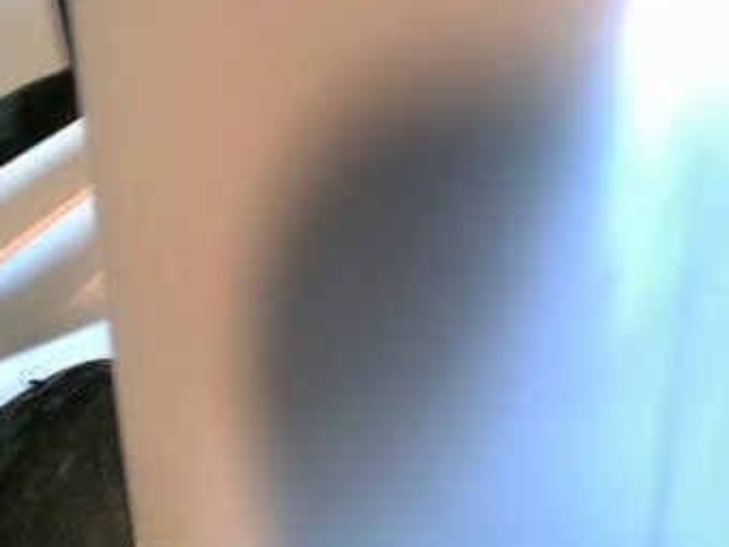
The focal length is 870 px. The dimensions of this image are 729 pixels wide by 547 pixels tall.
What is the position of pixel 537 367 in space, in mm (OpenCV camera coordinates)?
(10, 6, 52)

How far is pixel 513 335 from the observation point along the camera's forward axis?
0.052m

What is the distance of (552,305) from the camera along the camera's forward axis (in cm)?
5.2

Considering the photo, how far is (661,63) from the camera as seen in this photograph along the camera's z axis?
53mm

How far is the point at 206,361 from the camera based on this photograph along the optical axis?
0.192 ft

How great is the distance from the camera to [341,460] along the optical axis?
5.4 cm

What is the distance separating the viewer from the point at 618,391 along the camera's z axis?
0.177 ft

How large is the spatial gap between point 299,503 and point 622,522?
2.1 centimetres

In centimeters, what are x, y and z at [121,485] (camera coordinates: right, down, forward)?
(-2.2, 1.9, 7.6)

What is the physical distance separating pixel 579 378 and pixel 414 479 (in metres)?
0.012

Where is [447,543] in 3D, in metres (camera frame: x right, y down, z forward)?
(0.005, 0.017, 0.053)

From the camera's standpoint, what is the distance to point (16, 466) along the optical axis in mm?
66

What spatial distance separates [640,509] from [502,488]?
0.010 m

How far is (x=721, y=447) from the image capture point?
0.198 ft

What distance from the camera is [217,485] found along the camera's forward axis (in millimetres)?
59
